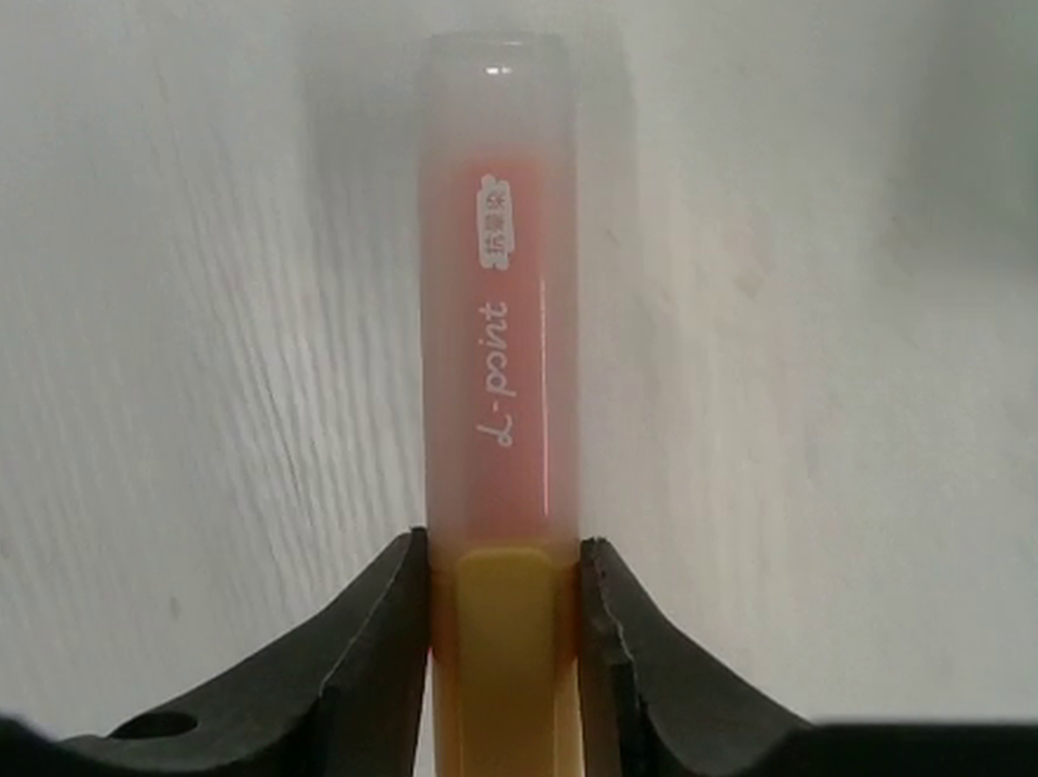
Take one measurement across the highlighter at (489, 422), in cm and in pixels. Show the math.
Actual size: about 2.3 cm
Opposite edges: (425, 423), (575, 421)
Size in the image = sqrt((575 - 425)^2 + (423 - 421)^2) = 150 px
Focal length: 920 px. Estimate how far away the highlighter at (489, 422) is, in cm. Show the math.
Depth = focal length * actual size / size in the image = 920 * 2.3 / 150 = 14.1 cm
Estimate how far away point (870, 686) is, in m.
0.224
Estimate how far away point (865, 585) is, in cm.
21.9
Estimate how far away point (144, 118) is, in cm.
19.6
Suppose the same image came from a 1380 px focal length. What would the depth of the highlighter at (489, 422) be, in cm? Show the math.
Depth = focal length * actual size / size in the image = 1380 * 2.3 / 150 = 21.2 cm
